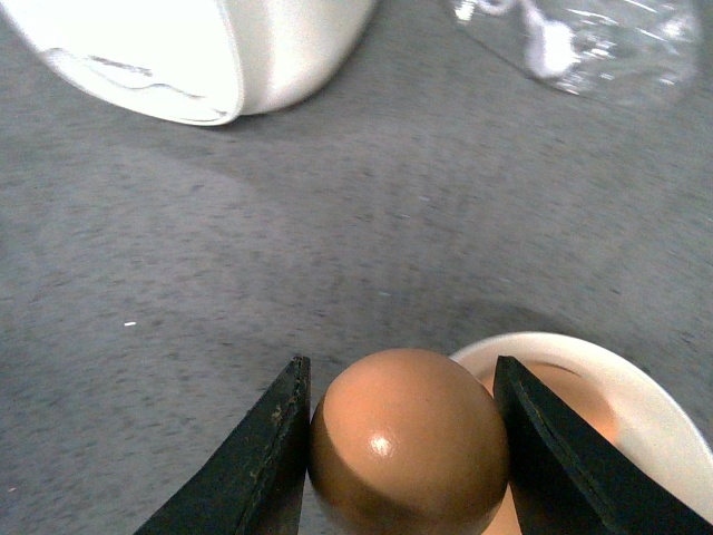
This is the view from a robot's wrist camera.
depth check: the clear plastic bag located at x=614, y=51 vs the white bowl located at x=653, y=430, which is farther clear plastic bag
